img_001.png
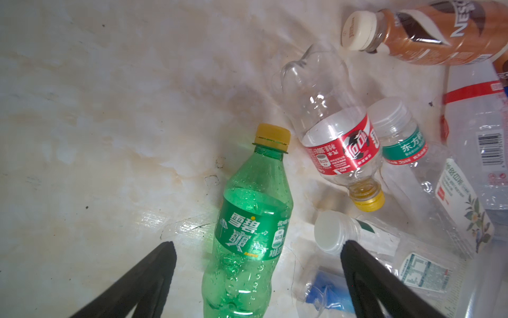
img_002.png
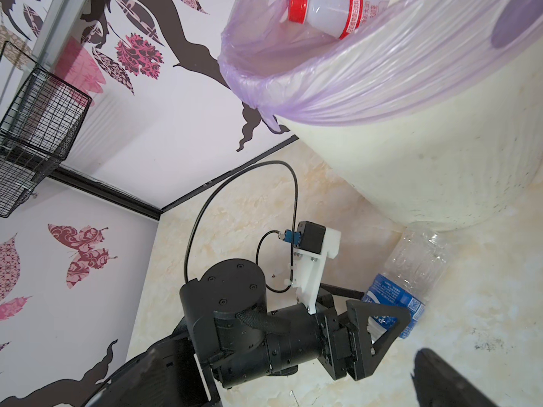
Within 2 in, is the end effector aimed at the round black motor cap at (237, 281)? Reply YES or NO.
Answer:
NO
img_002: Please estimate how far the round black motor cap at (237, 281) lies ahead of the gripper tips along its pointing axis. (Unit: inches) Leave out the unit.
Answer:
4.6
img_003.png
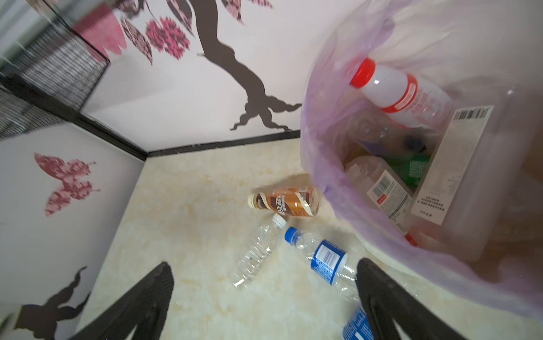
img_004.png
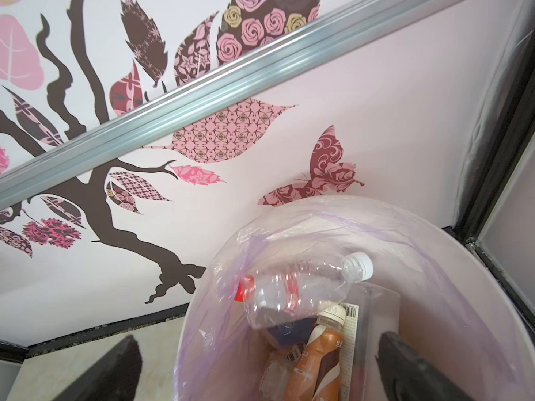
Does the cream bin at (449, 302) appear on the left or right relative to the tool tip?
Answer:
right
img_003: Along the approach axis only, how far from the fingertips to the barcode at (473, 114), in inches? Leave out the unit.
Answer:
5.5
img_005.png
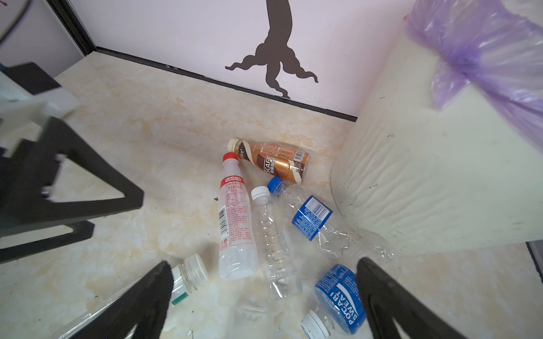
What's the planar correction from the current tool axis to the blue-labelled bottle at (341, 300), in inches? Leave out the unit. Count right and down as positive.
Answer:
[+3.8, +6.3]
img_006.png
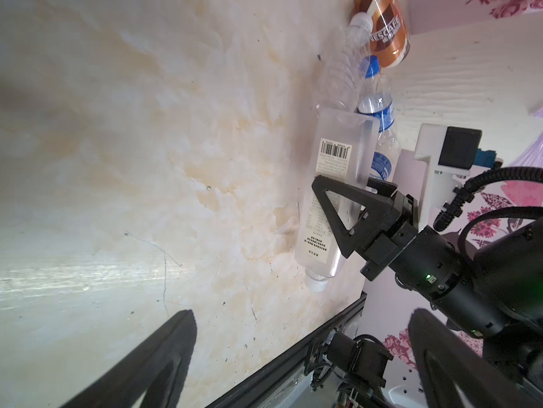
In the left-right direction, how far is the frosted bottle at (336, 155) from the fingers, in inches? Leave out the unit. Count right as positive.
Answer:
+1.6
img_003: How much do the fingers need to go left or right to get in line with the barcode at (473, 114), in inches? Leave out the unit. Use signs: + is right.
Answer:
+9.0
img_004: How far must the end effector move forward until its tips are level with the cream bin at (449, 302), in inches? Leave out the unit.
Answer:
3.8
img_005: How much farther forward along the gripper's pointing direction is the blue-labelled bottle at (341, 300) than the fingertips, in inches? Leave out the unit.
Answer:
2.9
